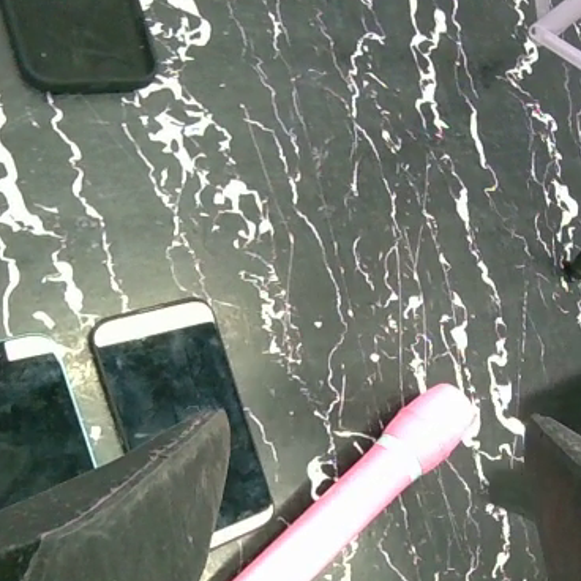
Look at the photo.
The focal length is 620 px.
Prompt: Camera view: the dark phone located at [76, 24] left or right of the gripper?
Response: Left

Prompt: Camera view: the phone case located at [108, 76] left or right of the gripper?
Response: Left

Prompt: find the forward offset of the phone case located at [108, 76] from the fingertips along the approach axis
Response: 28.3 centimetres

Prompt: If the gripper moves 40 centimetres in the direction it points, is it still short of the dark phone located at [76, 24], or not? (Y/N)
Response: N

